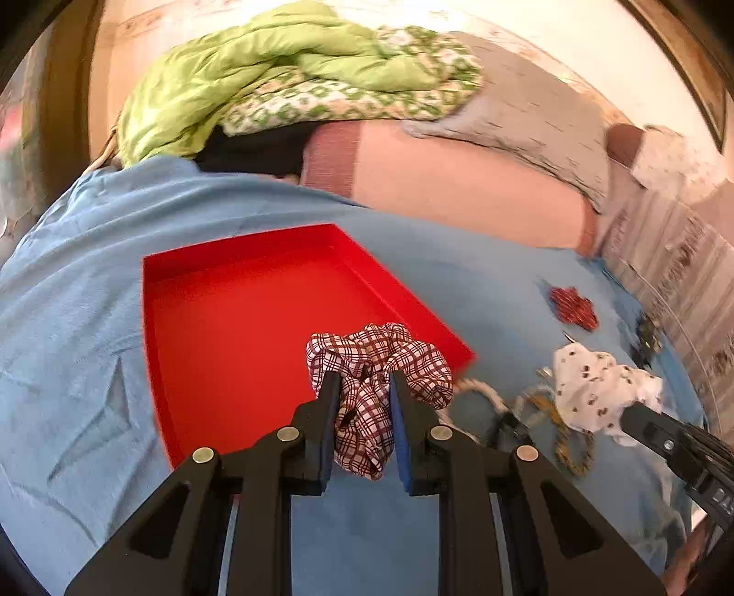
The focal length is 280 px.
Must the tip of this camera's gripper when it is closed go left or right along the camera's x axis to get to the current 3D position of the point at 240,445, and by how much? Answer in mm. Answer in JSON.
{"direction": "left", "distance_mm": 84}

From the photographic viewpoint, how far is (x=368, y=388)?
0.111 m

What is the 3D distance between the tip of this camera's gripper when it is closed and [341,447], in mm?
38

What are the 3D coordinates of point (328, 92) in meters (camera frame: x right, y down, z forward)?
(-0.071, -0.414, 0.428)

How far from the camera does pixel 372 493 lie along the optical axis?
6.18 inches

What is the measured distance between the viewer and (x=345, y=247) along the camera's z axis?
0.335m

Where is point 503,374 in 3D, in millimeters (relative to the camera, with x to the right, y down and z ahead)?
(144, 71, 264)

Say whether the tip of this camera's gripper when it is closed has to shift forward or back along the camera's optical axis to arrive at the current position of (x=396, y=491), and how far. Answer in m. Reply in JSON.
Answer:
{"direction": "forward", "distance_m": 0.030}

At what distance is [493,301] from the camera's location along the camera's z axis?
0.361 m

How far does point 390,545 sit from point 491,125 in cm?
67.3

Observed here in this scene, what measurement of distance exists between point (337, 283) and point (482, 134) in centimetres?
46.6

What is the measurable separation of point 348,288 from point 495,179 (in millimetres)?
461

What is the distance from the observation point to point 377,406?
104mm

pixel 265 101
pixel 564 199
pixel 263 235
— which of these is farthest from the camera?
pixel 564 199

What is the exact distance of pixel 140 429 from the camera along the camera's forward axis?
5.48 inches

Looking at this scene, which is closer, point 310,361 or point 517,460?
point 517,460

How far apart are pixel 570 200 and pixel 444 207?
1.296 feet

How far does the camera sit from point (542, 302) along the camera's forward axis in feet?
1.285

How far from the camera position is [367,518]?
0.142 m

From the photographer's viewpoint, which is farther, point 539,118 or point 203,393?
point 539,118

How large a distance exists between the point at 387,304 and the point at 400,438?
222mm

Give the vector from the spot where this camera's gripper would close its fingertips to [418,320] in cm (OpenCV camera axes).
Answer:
(5.2, -2.1, 14.0)

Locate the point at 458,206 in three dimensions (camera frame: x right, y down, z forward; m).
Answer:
(0.199, -0.213, 0.551)

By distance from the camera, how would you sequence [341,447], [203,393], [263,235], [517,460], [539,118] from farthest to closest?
[539,118] > [263,235] > [203,393] > [341,447] > [517,460]

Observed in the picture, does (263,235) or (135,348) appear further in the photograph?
(263,235)

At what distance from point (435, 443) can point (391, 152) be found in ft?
1.786

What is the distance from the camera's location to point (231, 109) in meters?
0.437
